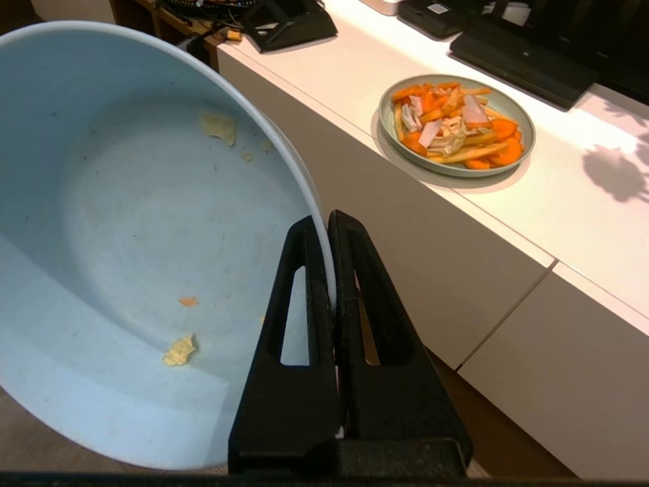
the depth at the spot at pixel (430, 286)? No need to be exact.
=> About 25 inches.
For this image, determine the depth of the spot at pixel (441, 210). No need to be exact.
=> I'd estimate 21 inches.
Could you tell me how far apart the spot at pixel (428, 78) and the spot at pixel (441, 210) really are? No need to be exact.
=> Roughly 8 inches.
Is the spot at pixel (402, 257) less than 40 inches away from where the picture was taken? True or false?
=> true
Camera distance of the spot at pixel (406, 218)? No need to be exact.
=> 24 inches.
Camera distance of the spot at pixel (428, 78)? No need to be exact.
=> It's about 25 inches away.
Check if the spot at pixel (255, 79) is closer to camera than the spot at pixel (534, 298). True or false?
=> false
